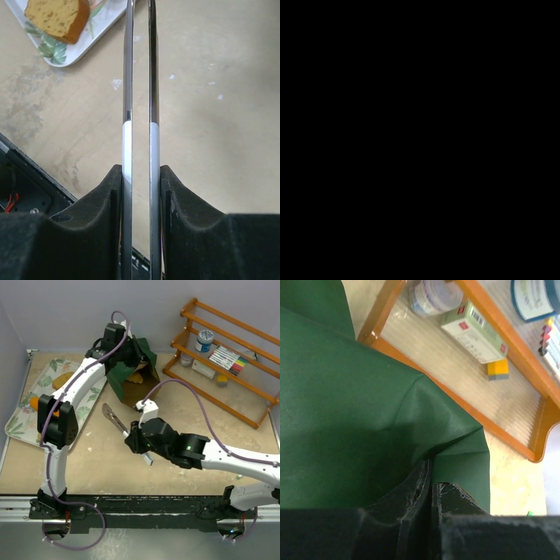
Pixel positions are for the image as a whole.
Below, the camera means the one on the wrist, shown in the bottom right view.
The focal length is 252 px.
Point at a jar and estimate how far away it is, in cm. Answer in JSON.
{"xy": [431, 294], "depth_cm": 33.5}
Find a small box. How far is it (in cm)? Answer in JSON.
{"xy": [472, 329], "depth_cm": 38.6}
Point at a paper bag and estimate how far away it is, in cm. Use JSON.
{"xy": [282, 396], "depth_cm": 13.1}
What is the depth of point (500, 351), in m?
0.428
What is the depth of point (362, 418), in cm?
14.7
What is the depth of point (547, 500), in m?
0.746
